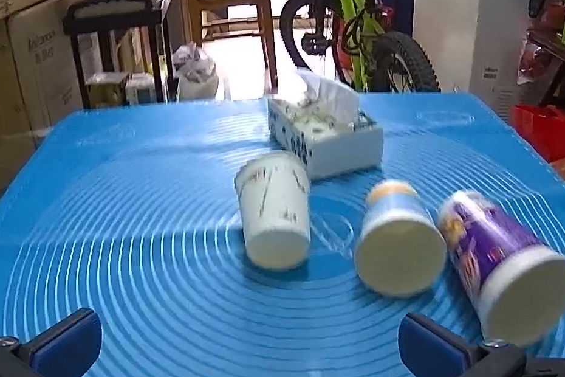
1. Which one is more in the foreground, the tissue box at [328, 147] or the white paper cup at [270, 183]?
The white paper cup is nearer.
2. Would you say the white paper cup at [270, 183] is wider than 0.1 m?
No
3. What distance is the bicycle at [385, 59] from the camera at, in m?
Around 0.981 m.
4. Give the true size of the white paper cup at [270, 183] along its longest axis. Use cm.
Roughly 10.0 cm.
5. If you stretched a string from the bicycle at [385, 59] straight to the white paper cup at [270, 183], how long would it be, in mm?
747 mm or so.
